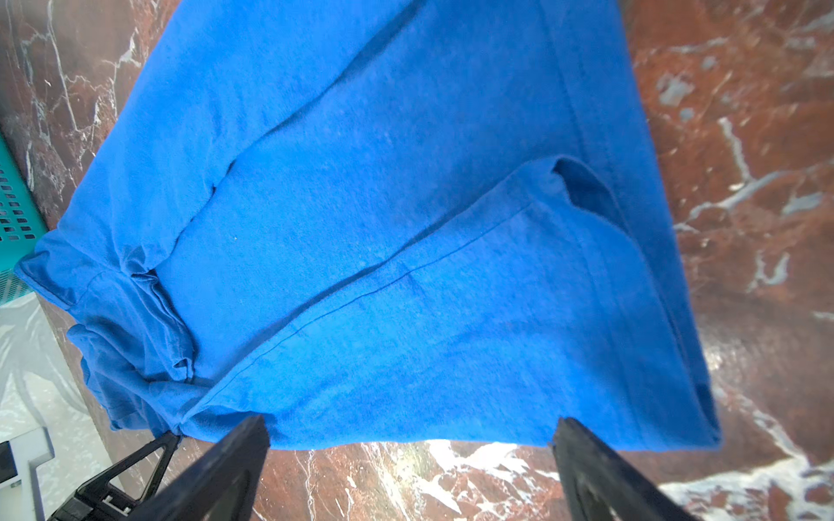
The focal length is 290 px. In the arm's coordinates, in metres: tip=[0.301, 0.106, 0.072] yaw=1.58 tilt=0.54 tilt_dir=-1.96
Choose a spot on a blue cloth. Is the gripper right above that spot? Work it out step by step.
Blue cloth: at (360, 243)
Going straight down, the gripper lands at: (460, 343)
Gap right in the image ~ -0.059 m
Gap up in the image ~ 0.041 m
Image right, in the arm's axes = (cos(yaw), sin(yaw)) = (cos(1.58), sin(1.58)) = (-0.009, 1.000)
Image up, in the arm's axes = (-sin(yaw), cos(yaw)) = (-1.000, -0.009)
Move = gap right * image right + gap up * image up = -0.059 * (-0.009, 1.000) + 0.041 * (-1.000, -0.009) = (-0.040, -0.059) m
Goal = tip + move = (0.301, 0.106) + (-0.040, -0.059) = (0.261, 0.047) m
Distance to move = sqrt((-0.040)**2 + (-0.059)**2) = 0.071 m
Lined up (within 0.02 m)? 0.071 >= 0.02, so no
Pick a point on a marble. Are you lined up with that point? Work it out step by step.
Marble: at (734, 62)
Going straight down, the gripper lands at: (460, 343)
Gap right in the image ~ 0.076 m
Gap up in the image ~ 0.104 m
Image right, in the arm's axes = (cos(yaw), sin(yaw)) = (cos(1.58), sin(1.58)) = (-0.009, 1.000)
Image up, in the arm's axes = (-sin(yaw), cos(yaw)) = (-1.000, -0.009)
Move = gap right * image right + gap up * image up = 0.076 * (-0.009, 1.000) + 0.104 * (-1.000, -0.009) = (-0.105, 0.075) m
Goal = tip + move = (0.301, 0.106) + (-0.105, 0.075) = (0.196, 0.181) m
Distance to move = sqrt((-0.105)**2 + 0.075**2) = 0.129 m
Lined up (within 0.02 m)? 0.129 >= 0.02, so no
